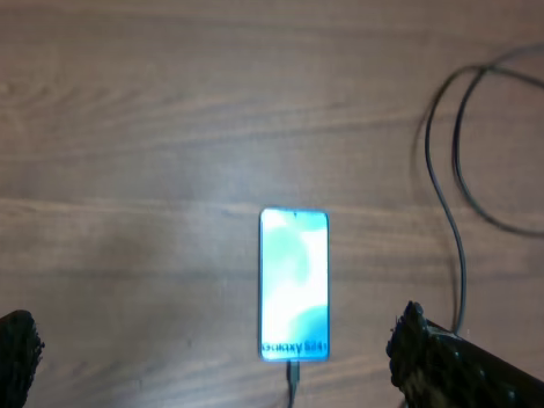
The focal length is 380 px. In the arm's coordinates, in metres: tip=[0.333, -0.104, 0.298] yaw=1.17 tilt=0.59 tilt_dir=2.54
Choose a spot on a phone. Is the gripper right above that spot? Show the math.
Phone: at (294, 286)
Spot straight below the gripper: (180, 267)
Error right in the picture ≈ 0.121 m
Error up in the picture ≈ -0.019 m
Picture right, in the arm's axes = (cos(yaw), sin(yaw)) = (cos(1.17), sin(1.17)) = (0.390, 0.921)
Picture up, in the arm's axes = (-sin(yaw), cos(yaw)) = (-0.921, 0.390)
Move = error right × picture right + error up × picture up = 0.121 × (0.390, 0.921) + (-0.019) × (-0.921, 0.390) = (0.065, 0.104) m
Target = tip + move = (0.333, -0.104) + (0.065, 0.104) = (0.398, 0.000) m
Length of the move = √(0.065² + 0.104²) = 0.123 m
Lined up (within 0.02 m)? 0.123 ≥ 0.02, so no
